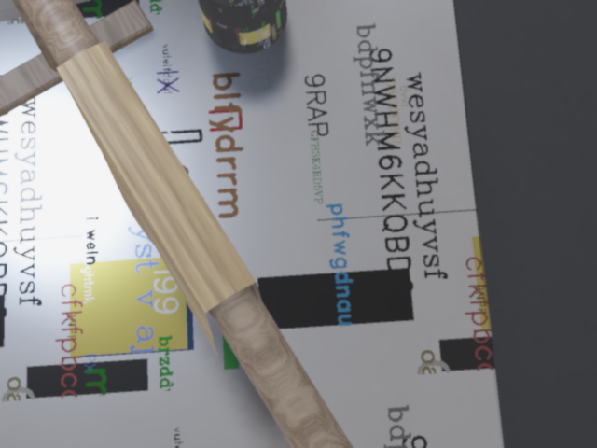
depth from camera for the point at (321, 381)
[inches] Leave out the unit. 37.0
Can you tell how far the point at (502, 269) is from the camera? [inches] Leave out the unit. 66.0
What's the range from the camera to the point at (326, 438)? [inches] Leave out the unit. 24.4
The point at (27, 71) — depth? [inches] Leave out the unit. 39.8
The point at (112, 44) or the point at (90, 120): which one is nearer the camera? point at (90, 120)
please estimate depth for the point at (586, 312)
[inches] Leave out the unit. 65.1
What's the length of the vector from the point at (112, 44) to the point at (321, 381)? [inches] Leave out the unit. 13.4
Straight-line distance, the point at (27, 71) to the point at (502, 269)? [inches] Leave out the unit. 34.1
